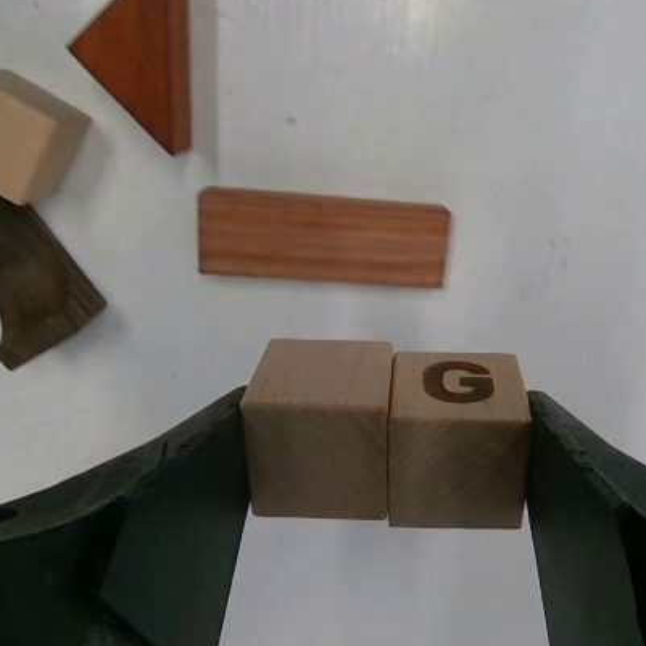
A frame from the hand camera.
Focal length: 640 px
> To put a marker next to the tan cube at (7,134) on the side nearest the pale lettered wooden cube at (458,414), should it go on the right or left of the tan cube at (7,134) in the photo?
right
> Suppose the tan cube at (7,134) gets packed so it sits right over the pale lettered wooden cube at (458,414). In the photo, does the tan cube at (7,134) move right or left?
right
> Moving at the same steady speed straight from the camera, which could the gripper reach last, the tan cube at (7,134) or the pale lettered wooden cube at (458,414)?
the tan cube
